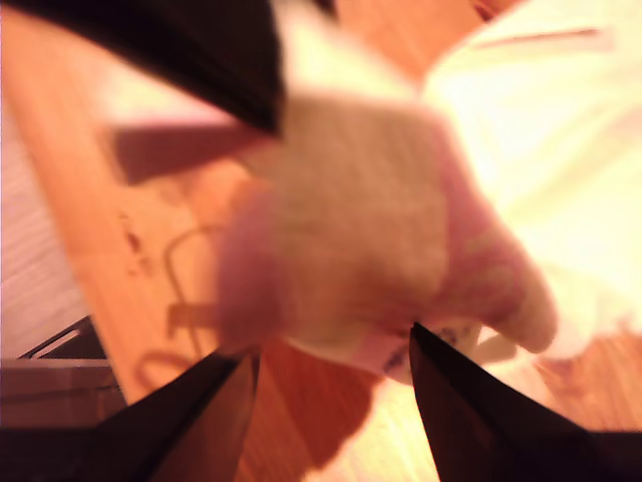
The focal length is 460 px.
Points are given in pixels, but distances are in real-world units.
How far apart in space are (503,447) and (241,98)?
2.82 inches

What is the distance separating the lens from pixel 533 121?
0.293 metres

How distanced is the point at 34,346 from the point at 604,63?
120.0 centimetres

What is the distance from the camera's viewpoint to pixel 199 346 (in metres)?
0.288

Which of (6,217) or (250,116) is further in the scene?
(6,217)

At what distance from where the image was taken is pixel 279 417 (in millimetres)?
276

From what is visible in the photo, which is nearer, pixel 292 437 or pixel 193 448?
pixel 193 448

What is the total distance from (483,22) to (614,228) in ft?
0.520

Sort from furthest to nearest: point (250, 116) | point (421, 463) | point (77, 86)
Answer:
point (77, 86) > point (421, 463) > point (250, 116)

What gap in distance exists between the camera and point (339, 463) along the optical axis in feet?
0.881

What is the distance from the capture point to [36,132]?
324 millimetres

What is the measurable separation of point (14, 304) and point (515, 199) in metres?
1.186

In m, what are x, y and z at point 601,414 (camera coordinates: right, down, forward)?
(0.156, 0.099, 0.261)

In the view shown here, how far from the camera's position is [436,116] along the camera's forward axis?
30.0 cm

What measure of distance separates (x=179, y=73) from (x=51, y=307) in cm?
119.4

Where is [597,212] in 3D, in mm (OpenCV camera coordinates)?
(164, -17, 280)

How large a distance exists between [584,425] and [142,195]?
306mm

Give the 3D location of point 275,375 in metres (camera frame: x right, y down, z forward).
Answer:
(-0.032, 0.082, 0.280)

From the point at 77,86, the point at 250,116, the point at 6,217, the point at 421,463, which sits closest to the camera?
the point at 250,116

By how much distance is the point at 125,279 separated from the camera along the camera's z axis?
0.984 ft

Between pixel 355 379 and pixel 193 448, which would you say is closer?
pixel 193 448

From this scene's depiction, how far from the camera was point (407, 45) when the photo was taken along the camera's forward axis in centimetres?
31.0

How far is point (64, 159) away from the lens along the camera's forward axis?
0.318 meters
